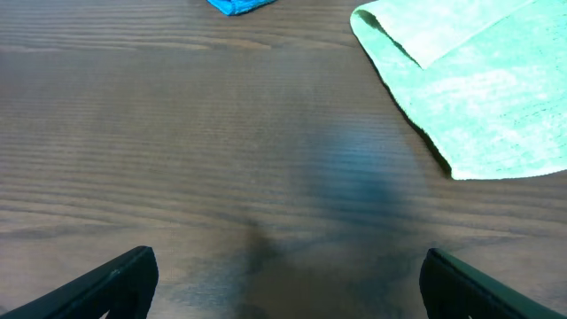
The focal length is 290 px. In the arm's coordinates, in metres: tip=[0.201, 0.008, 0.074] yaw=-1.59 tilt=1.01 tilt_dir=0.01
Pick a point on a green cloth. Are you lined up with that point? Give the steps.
Green cloth: at (479, 93)
Spot straight below the gripper: (290, 293)
Gap right in the image ≈ 0.159 m
Gap up in the image ≈ 0.151 m
Image right, in the arm's axes = (cos(yaw), sin(yaw)) = (cos(-1.59), sin(-1.59)) = (-0.019, -1.000)
Image up, in the arm's axes = (-sin(yaw), cos(yaw)) = (1.000, -0.019)
Move = gap right × image right + gap up × image up = 0.159 × (-0.019, -1.000) + 0.151 × (1.000, -0.019) = (0.148, -0.162) m
Goal = tip + move = (0.201, 0.008) + (0.148, -0.162) = (0.349, -0.154) m
Length of the move = √(0.148² + (-0.162)²) = 0.219 m
Lined up (within 0.02 m)? 0.219 ≥ 0.02, so no
